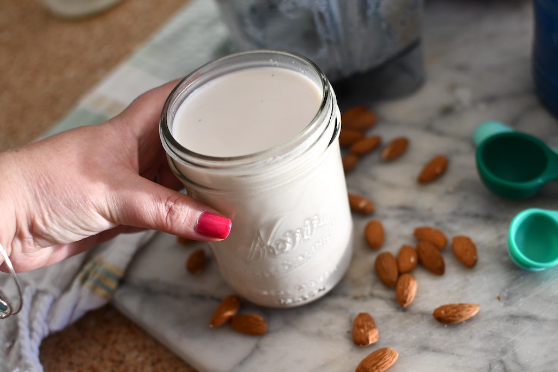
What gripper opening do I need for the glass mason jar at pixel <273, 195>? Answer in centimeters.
7.1 cm
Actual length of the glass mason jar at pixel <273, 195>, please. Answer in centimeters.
12.0 cm
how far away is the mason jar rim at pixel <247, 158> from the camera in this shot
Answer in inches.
13.1 in
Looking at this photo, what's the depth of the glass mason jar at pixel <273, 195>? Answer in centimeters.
35.0 cm
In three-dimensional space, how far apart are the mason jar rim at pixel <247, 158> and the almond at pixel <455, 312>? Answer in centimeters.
13.9 cm
